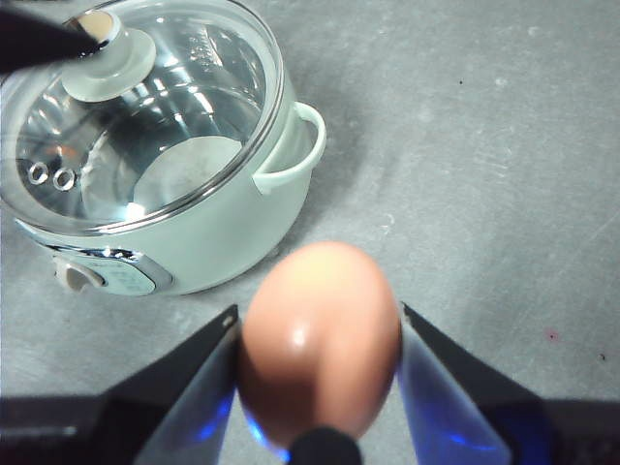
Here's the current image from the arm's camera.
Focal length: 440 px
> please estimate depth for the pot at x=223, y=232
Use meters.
0.320 meters.
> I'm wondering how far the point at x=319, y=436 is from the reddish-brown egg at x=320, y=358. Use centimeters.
3.1 centimeters.
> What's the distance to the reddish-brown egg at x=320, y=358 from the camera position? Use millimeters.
99 millimeters.
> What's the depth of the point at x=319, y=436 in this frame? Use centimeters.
6.7 centimeters.
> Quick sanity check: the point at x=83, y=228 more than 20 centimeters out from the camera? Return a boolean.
True
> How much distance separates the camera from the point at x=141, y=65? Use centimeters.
30.3 centimeters.
